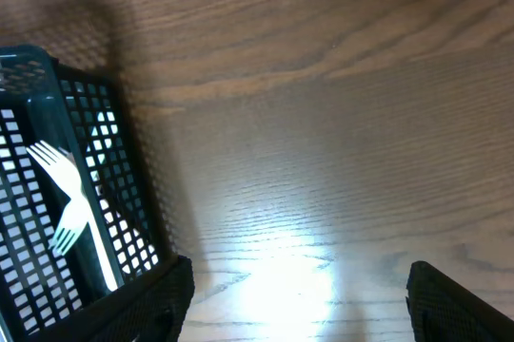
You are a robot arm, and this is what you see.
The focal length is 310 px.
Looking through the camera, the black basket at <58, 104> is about 225 mm away.
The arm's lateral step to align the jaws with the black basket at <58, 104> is 177 mm to the left.
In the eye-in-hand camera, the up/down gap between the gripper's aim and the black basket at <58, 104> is 22 mm up.
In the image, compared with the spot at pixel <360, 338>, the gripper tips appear higher.
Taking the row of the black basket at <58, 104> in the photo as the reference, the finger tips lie below it.
